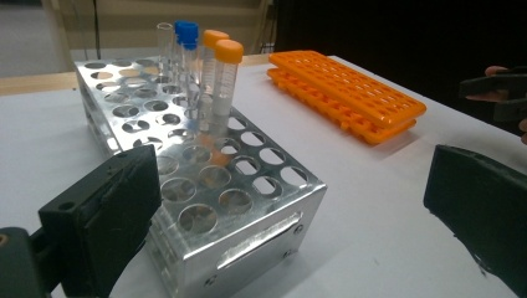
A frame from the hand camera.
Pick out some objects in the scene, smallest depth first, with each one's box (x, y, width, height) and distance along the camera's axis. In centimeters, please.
1. blue-capped test tube: [172, 20, 17, 66]; 25.7 cm
2. blue-capped test tube: [176, 22, 24, 86]; 26.0 cm
3. clear glass test tube: [157, 22, 17, 59]; 27.0 cm
4. orange plastic tube rack: [267, 51, 159, 93]; 36.1 cm

